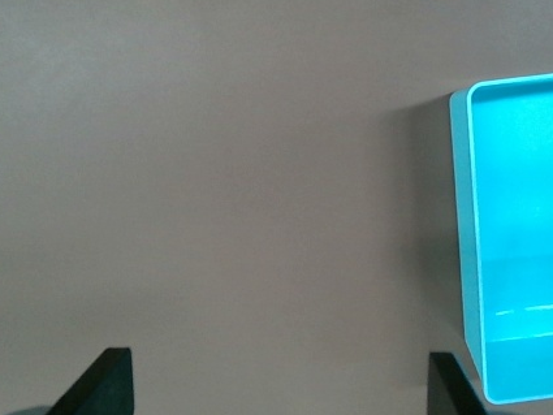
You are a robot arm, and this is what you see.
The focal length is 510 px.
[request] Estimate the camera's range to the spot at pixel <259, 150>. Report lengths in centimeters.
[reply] ~55.8 centimetres
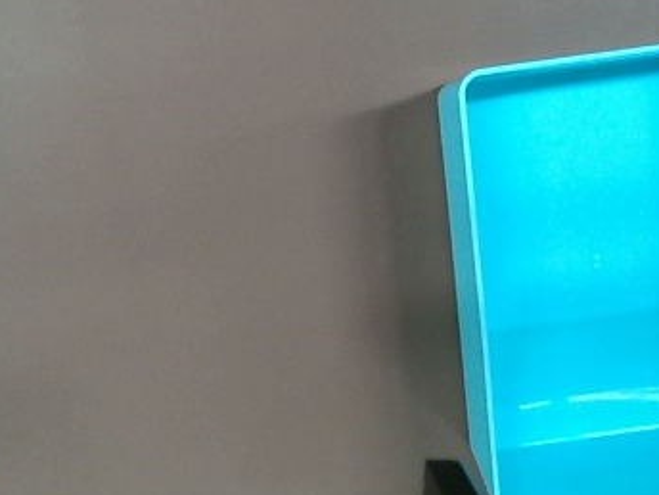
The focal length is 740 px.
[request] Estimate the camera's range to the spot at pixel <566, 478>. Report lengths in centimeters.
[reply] ~59.3 centimetres
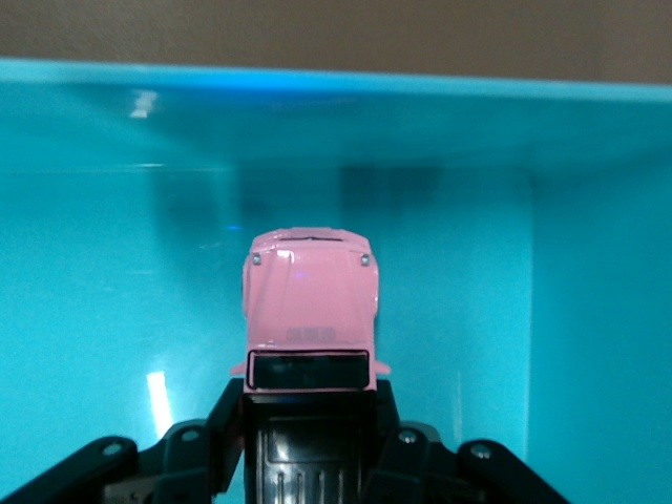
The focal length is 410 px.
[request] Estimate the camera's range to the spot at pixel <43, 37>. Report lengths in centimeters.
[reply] ~18.3 centimetres
